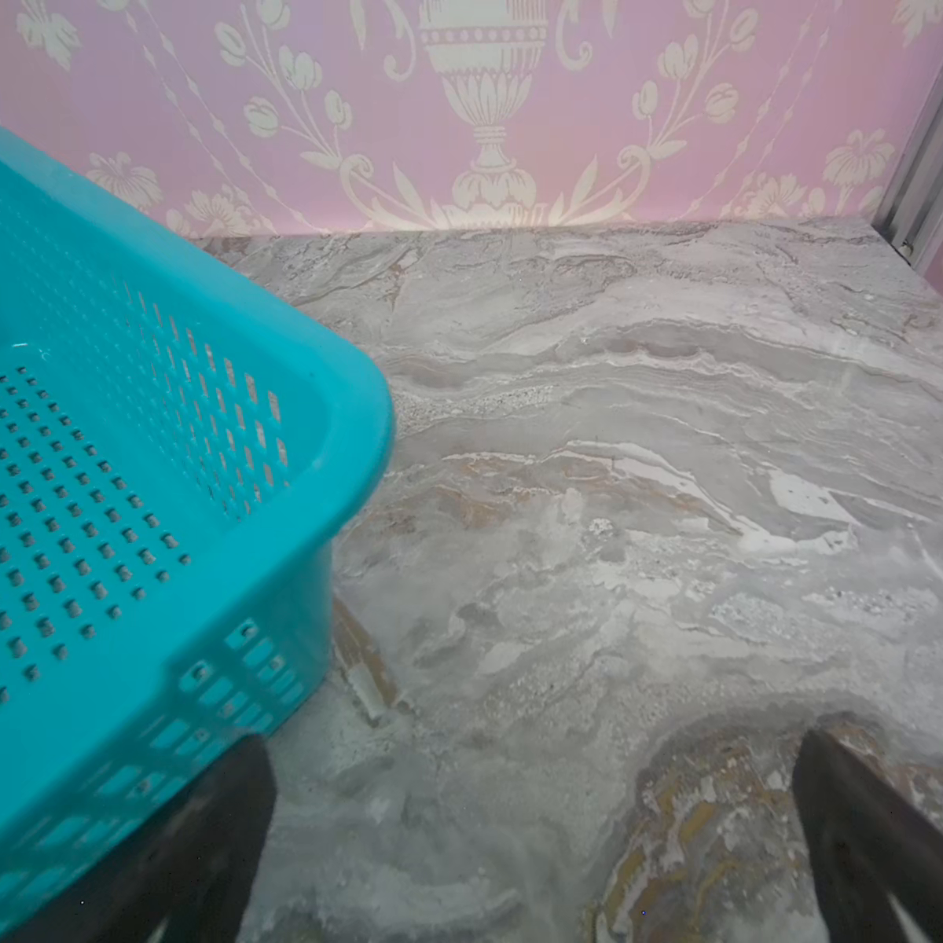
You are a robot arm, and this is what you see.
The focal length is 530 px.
I'm aiming for the teal basket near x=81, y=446: left or right from here?
left
How far does the hand need to go straight ahead to be even with the teal basket? Round it. Don't use digits.
sixteen centimetres
